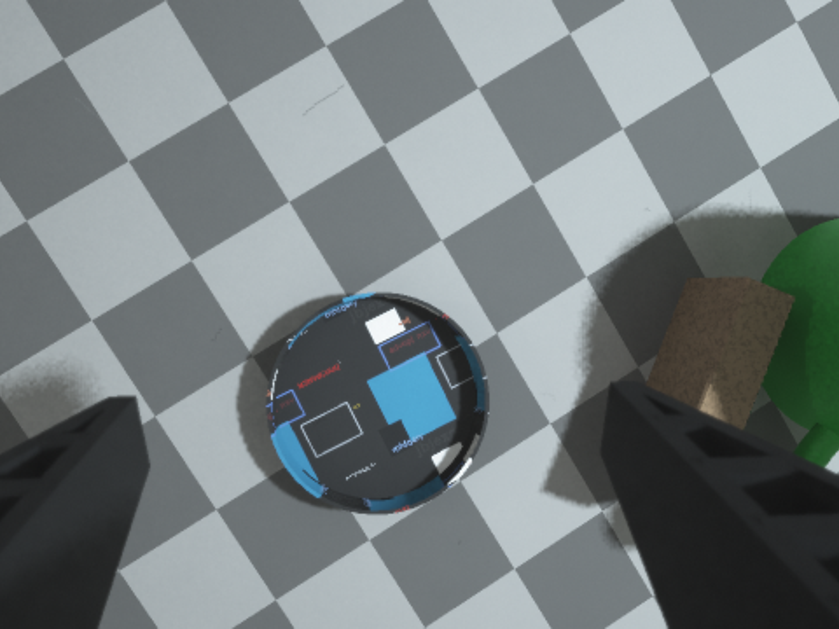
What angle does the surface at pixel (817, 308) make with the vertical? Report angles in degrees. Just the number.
2

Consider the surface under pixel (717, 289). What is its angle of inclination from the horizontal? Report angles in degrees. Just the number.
90

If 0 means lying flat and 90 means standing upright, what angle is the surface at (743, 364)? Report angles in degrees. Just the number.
0

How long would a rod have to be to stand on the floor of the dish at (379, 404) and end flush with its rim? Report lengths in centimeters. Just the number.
0.9

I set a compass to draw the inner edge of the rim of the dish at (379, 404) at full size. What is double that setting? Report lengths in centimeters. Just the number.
6.9

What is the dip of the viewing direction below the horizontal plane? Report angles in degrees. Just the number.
80

